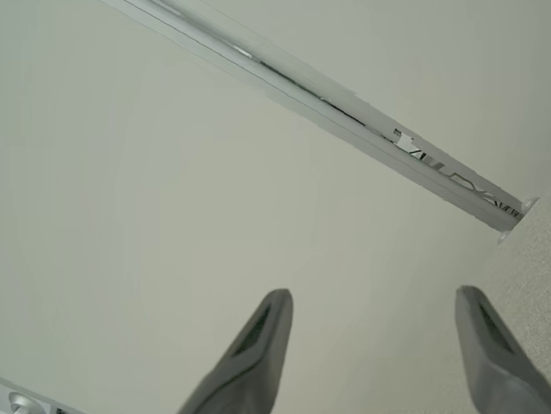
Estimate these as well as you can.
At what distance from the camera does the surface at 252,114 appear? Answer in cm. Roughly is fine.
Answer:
70 centimeters
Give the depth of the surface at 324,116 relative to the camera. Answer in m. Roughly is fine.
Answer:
0.67 meters
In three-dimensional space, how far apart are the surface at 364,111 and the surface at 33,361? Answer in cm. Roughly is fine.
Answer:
98 centimeters
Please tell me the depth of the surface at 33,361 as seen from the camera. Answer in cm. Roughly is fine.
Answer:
106 centimeters
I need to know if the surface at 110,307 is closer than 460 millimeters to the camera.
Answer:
No
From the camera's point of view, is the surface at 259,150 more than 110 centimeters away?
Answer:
No
